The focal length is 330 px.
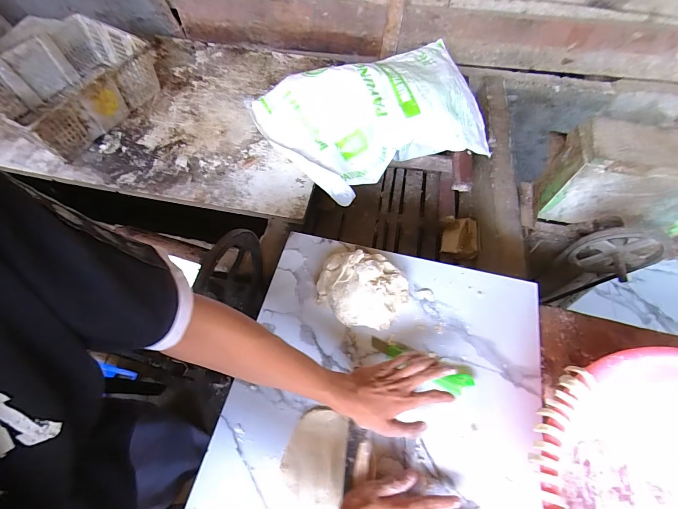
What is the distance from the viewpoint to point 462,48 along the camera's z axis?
1275 millimetres

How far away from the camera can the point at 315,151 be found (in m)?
0.98

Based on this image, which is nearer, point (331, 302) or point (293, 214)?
point (331, 302)

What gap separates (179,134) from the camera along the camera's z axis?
1.08 metres

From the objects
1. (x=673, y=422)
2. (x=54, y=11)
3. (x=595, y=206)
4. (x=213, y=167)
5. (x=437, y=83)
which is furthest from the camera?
(x=54, y=11)

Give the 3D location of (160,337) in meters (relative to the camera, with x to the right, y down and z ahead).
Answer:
(-0.162, 0.075, 0.299)

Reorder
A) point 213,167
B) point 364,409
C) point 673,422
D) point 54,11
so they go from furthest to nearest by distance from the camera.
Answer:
1. point 54,11
2. point 213,167
3. point 673,422
4. point 364,409

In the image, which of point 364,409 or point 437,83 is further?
point 437,83

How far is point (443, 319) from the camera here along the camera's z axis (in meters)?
0.59

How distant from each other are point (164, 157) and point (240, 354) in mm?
917

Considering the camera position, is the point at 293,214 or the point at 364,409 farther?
the point at 293,214

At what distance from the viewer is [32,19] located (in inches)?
52.66

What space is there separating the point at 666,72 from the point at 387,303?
160.7 centimetres

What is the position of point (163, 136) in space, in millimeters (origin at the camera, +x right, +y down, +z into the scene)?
(-575, -387, 1080)

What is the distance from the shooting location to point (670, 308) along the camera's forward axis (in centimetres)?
146.8

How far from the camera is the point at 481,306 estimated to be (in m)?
0.60

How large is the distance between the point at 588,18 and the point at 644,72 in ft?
1.17

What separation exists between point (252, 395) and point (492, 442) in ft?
1.25

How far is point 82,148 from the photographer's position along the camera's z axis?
1.04 metres

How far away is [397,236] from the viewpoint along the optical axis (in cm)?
112.0

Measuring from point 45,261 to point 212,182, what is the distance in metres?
0.84

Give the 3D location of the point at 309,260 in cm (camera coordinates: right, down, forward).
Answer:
(-5.8, 1.2, 64.3)

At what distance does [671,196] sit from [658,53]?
896mm
